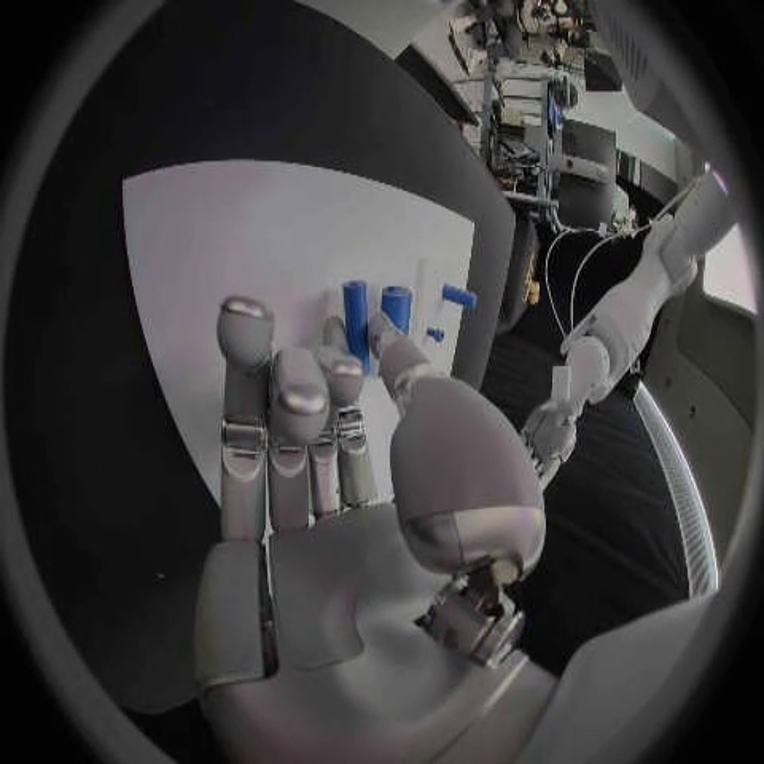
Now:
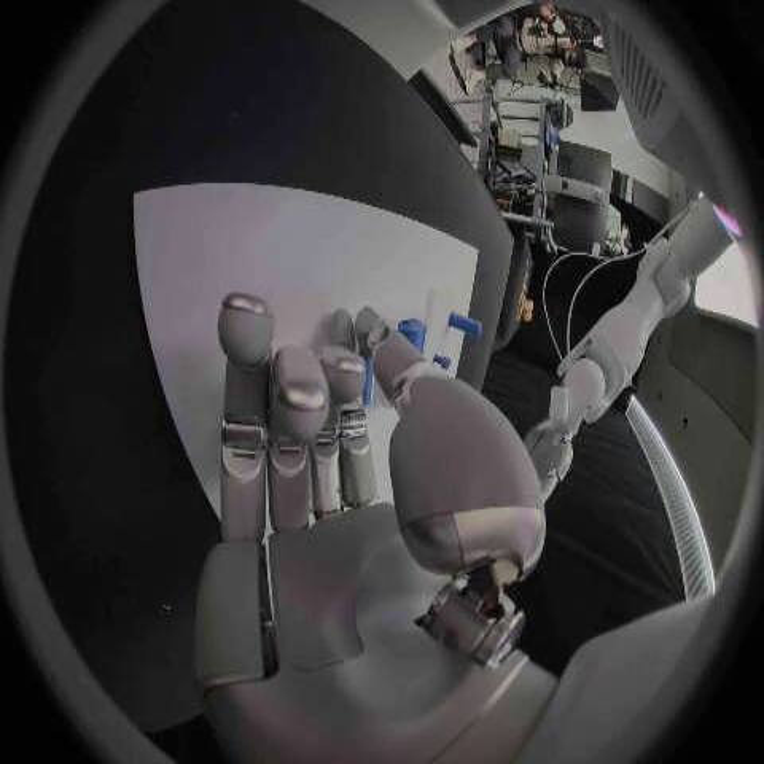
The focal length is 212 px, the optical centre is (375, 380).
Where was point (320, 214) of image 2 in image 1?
[305, 185]
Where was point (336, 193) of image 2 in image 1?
[321, 165]
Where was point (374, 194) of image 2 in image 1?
[360, 166]
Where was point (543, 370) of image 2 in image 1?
[549, 353]
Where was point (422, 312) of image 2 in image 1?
[412, 281]
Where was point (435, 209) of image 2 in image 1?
[426, 180]
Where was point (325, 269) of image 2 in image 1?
[311, 237]
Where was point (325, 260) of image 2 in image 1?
[311, 228]
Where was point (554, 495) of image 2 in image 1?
[557, 477]
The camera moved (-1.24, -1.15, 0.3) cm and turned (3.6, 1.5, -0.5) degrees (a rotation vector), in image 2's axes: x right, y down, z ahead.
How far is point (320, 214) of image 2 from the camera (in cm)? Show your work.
Same point in image 1: (305, 185)
Lens distortion: too large to triangulate
Depth by eye ≈ 10.4 cm
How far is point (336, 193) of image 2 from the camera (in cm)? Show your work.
Same point in image 1: (321, 165)
Lens distortion: too large to triangulate
Depth by eye ≈ 10.8 cm
